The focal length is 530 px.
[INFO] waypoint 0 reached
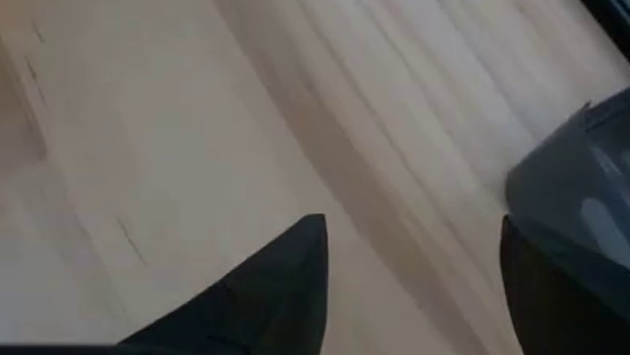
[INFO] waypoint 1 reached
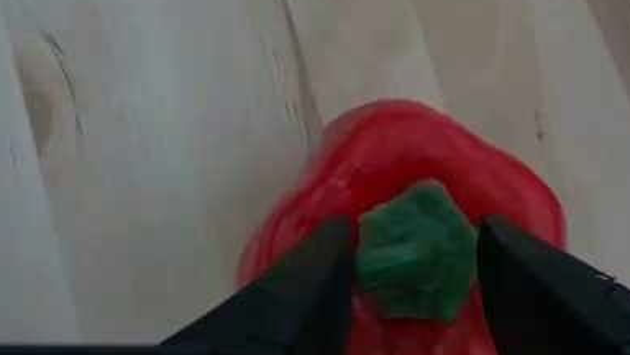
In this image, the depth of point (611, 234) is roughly 19.4 cm.
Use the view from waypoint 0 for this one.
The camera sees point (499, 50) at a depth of 35.6 cm.
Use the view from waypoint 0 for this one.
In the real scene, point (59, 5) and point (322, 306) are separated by 25.7 cm, point to point.
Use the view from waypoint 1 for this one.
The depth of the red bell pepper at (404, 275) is 11.0 cm.
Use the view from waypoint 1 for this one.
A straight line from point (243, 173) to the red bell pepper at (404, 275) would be 8.8 cm long.
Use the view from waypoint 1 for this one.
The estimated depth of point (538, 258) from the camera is 8.1 cm.
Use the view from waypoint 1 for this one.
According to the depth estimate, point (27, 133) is 18.0 cm from the camera.
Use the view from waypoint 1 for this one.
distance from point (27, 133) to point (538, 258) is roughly 16.3 cm
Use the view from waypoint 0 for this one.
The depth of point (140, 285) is 24.7 cm.
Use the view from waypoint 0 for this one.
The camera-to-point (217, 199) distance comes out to 27.0 cm.
